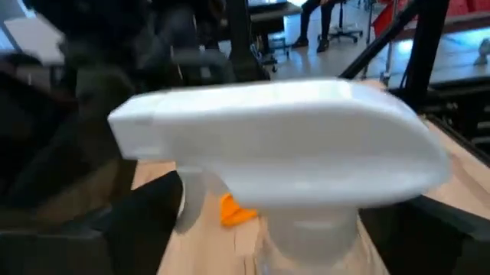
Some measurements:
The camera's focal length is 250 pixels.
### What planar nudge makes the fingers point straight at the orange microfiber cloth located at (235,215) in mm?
Shift it 28 mm left and 178 mm down.

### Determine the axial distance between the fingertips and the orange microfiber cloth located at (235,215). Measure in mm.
216 mm or so.

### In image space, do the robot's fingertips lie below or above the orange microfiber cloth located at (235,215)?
In the photo, the robot's fingertips are above the orange microfiber cloth located at (235,215).

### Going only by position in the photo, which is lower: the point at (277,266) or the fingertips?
The point at (277,266) is lower in the photo.

